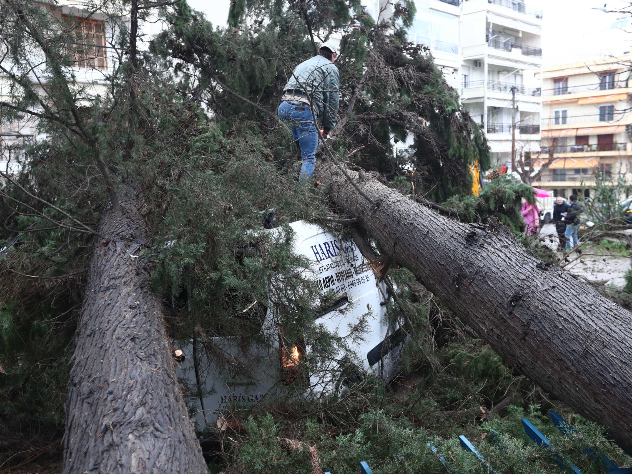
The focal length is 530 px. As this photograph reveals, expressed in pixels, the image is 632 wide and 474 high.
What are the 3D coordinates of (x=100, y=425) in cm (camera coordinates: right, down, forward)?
(-88, 77, 216)

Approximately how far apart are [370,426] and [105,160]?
2.72 meters

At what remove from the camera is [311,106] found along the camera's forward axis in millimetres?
4090

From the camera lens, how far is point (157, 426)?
2.15 metres

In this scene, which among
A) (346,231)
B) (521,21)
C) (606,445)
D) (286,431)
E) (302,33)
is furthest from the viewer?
(521,21)

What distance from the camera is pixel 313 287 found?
3.36 metres

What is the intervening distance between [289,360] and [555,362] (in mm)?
1524

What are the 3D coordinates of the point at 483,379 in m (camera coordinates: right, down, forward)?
(1.31, 1.11, 4.15)

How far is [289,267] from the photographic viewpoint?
10.7 ft

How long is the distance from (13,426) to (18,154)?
2573mm

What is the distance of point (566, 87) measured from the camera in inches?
1825

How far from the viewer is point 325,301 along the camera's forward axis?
3502 millimetres

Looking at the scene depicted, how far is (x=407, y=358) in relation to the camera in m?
4.04

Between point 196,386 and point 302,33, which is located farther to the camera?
point 302,33

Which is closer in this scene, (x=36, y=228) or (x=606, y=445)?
(x=606, y=445)

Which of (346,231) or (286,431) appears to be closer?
(286,431)

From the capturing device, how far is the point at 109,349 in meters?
2.64

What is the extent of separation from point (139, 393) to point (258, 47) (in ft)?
15.4

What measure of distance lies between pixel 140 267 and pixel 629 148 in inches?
1894

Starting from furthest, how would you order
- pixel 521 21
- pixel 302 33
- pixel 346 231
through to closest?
pixel 521 21 → pixel 302 33 → pixel 346 231

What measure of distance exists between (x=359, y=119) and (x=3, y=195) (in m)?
3.98

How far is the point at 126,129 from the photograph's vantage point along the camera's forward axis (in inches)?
173

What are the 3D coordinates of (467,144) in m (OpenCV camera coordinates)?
(1.90, -1.16, 6.66)
